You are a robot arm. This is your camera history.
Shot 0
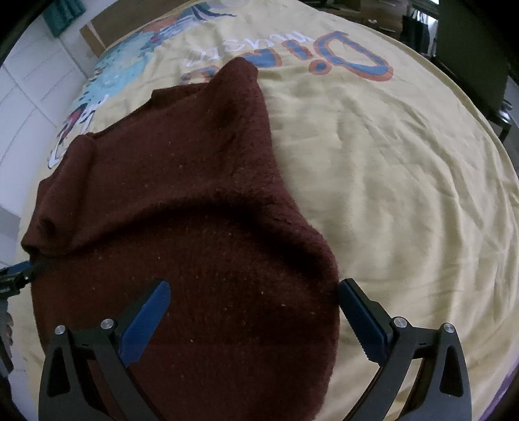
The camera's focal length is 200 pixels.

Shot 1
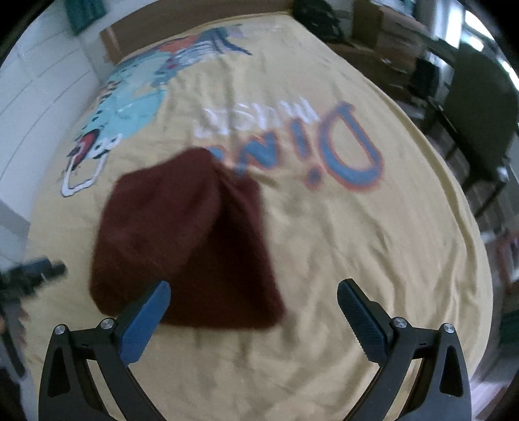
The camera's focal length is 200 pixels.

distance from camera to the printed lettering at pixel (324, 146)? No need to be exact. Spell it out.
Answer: three hundred thirty-one millimetres
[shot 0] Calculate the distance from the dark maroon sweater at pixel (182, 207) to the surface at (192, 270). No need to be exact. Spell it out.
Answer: fifty-one millimetres
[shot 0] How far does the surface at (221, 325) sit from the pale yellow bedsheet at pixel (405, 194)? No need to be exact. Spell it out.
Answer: one hundred seventy-five millimetres
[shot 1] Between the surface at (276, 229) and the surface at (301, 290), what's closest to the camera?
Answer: the surface at (301, 290)
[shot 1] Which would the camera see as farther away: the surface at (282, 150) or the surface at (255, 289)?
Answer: the surface at (282, 150)
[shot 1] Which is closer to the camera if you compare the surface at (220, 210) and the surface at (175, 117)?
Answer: the surface at (220, 210)
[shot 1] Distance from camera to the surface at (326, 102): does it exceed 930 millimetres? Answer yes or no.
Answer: no
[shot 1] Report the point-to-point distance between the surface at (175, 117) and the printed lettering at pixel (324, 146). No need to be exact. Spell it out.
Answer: three hundred seventy-two millimetres
